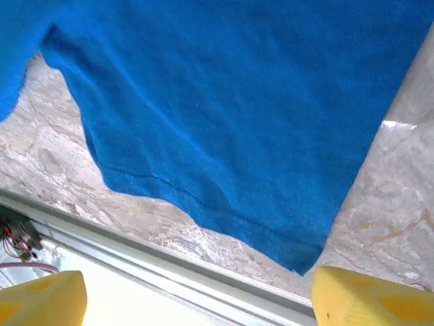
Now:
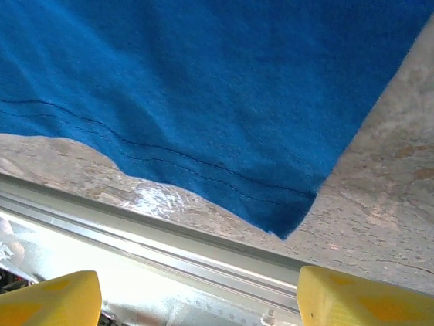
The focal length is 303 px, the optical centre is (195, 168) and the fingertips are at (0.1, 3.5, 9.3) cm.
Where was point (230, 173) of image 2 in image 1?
[268, 230]
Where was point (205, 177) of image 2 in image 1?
[251, 231]
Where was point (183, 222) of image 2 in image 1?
[228, 268]
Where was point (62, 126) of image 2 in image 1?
[162, 192]
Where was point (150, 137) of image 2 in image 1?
[219, 203]
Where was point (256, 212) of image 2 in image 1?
[284, 257]
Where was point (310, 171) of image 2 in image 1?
[317, 231]
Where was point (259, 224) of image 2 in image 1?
[285, 265]
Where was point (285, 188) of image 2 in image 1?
[303, 242]
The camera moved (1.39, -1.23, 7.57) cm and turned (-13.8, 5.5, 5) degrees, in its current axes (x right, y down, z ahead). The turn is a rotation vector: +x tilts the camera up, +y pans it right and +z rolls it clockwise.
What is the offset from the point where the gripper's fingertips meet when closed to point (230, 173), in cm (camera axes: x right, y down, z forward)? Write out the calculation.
Same point in image 1: (268, 230)
Lens distortion: small
Without the rotation = (268, 230) rotated by (13.8, -5.5, -5) degrees = (239, 151)
Parallax in y = 151 - 173 = -22 px
Pixels from centre = 151 - 168 = -17 px
Depth = (focal length · move down - pixels from centre · move ahead) / parallax = (303 · (-1.23) - (-17) · 7.57) / (-22) = (-372.69 - (-128.69)) / (-22) = -244 / (-22) = 11.1 cm
Right of the camera = (x - centre x) · depth / focal length = (230 - 195) · 11.1 / 303 = 1.3 cm
Down from the camera = (y - centre y) · depth / focal length = (173 - 168) · 11.1 / 303 = 0.2 cm
From the fingertips = (right, down, depth) - fingertips = (1.3, 0.2, 11.1) - (0.1, 3.5, 9.3) = (1.2, -3.3, 1.8) cm
Between the fingers? no
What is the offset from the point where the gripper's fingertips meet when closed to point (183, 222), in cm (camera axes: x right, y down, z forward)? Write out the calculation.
Same point in image 1: (228, 268)
Lens distortion: small
Without the rotation = (228, 268) rotated by (13.8, -5.5, -5) degrees = (203, 190)
Parallax in y = 190 - 222 = -32 px
Pixels from centre = 190 - 168 = 22 px
Depth = (focal length · move down - pixels from centre · move ahead) / parallax = (303 · (-1.23) - 22 · 7.57) / (-32) = (-372.69 - 166.54) / (-32) = -539.23 / (-32) = 16.9 cm
Right of the camera = (x - centre x) · depth / focal length = (183 - 195) · 16.9 / 303 = -0.7 cm
Down from the camera = (y - centre y) · depth / focal length = (222 - 168) · 16.9 / 303 = 3.0 cm
From the fingertips = (right, down, depth) - fingertips = (-0.7, 3.0, 16.9) - (0.1, 3.5, 9.3) = (-0.8, -0.5, 7.6) cm
Between the fingers? no
